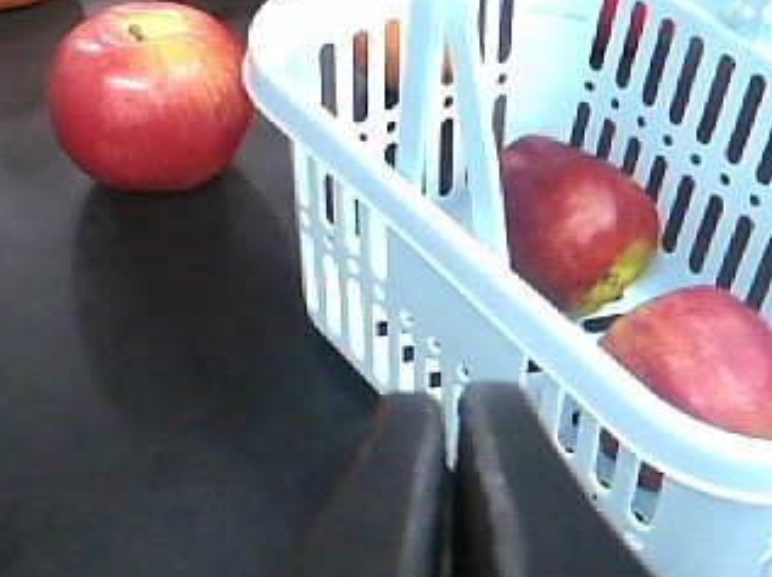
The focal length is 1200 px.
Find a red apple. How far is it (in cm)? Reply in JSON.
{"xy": [147, 96], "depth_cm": 54.0}
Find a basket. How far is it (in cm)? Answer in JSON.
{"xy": [573, 1], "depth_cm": 54.7}
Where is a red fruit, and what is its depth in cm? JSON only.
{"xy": [700, 346], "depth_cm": 43.9}
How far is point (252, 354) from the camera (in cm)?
51.9
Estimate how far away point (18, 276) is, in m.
0.543
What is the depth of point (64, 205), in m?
0.582
